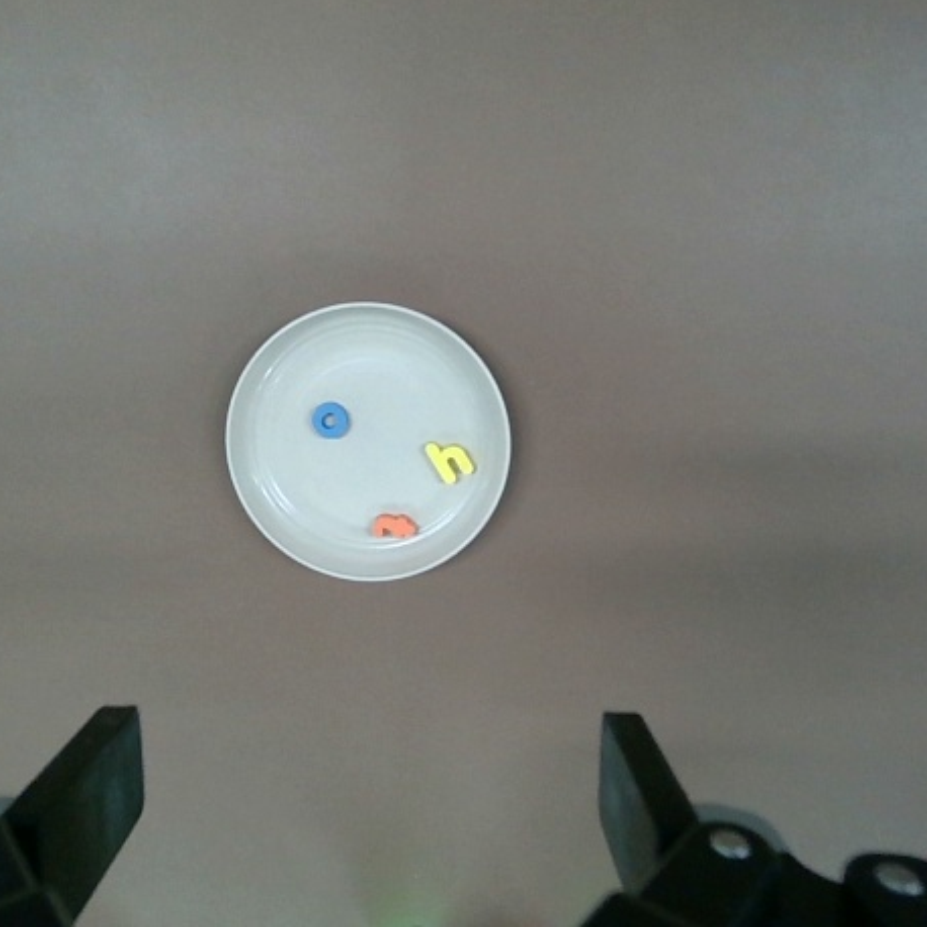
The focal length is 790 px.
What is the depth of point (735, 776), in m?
0.62
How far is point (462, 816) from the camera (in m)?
0.64
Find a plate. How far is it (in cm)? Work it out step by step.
Position in the image: (369, 426)
Edges: (227, 442), (509, 442)
Span in pixels = 509 - 227 = 282 px
True span ≈ 19.8 cm
Depth = focal length × true span / span in pixels = 790 × 19.8 / 282 = 55.5 cm
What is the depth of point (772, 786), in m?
0.62
